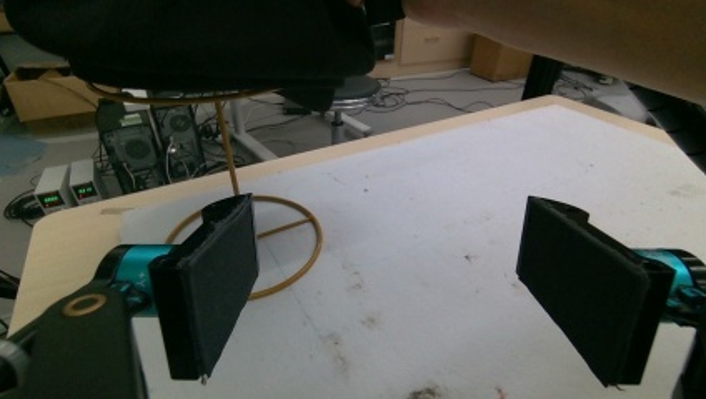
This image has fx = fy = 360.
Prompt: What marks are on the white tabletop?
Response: The white surface has scattered dark smudges and specks.

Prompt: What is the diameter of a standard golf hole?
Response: About 10.8 cm (4.25 inches)

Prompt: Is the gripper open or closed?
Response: It is open.

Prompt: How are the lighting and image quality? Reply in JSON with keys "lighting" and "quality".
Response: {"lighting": "dim indoor light", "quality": "slightly soft and grainy"}

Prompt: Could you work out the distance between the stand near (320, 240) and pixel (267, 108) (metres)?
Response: 2.226

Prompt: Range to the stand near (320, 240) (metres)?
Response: 0.381

